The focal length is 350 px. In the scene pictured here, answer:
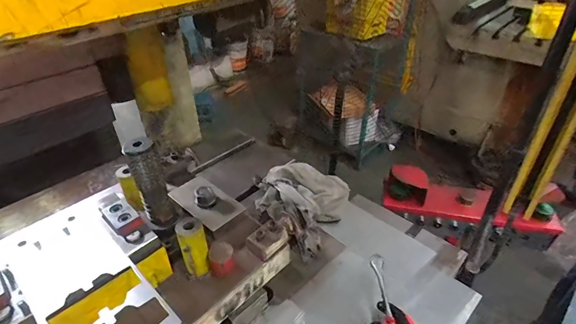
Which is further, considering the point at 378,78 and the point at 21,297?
the point at 378,78

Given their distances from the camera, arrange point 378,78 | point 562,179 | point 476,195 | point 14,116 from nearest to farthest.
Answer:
point 14,116 < point 476,195 < point 562,179 < point 378,78

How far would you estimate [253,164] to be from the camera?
996mm

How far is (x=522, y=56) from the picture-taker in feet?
6.718

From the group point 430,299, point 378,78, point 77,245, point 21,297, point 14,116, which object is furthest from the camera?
point 378,78

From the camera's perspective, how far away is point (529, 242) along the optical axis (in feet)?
4.249

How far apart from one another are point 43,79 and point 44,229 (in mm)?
310

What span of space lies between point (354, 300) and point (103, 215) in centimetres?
47.7

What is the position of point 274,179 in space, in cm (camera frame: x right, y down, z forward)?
(-3.4, 4.4, 87.8)

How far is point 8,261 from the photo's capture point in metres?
0.496

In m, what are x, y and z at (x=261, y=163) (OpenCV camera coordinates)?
(-0.075, 0.003, 0.999)

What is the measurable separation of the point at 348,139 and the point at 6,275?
234.0 cm

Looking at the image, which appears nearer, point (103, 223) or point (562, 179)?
point (103, 223)

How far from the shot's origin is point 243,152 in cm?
99.5

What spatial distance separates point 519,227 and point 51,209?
1.618m

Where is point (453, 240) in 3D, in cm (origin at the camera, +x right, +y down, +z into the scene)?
(60.1, 28.5, 127.4)

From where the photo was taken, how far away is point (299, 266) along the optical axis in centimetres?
73.3

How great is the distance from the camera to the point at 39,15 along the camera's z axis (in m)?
0.137

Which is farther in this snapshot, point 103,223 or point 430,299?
point 430,299

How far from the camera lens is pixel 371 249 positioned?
0.782 metres

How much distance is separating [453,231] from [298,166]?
706 mm

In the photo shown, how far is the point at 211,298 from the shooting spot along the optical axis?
56.7 centimetres

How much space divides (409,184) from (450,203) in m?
0.172
